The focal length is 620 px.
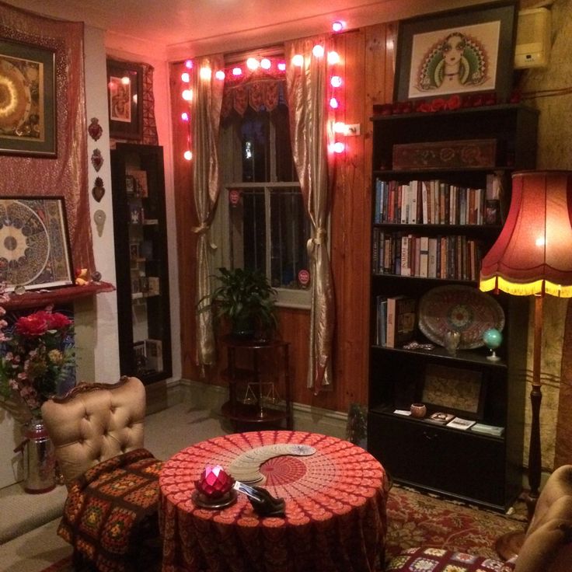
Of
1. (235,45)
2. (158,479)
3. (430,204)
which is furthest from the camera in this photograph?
(235,45)

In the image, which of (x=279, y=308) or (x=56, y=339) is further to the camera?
(x=279, y=308)

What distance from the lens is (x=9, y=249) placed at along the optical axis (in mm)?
3475

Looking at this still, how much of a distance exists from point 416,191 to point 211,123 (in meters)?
1.73

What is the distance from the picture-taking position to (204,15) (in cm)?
386

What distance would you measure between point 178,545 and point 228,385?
2.49 metres

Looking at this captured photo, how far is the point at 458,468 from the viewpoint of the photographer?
3318mm

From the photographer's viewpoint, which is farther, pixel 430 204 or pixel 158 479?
pixel 430 204

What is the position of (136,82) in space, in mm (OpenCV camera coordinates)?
(-1071, -1455, 4438)

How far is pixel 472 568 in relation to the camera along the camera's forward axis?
208cm

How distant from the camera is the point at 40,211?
143 inches

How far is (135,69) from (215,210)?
3.74 feet

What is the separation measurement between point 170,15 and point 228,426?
2.80 meters

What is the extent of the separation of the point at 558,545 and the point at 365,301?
7.69ft

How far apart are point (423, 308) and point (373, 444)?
0.84 metres

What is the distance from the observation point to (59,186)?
3.74 meters

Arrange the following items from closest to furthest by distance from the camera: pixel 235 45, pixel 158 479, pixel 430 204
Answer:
pixel 158 479
pixel 430 204
pixel 235 45

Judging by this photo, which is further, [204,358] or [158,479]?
[204,358]

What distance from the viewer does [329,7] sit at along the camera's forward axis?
3703mm

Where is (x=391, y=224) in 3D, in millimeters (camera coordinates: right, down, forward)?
(588, -341, 3461)

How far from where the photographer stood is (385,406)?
368 centimetres

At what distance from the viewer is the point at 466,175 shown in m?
3.42

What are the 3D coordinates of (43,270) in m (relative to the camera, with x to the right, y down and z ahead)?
(-1.42, -0.09, 3.63)
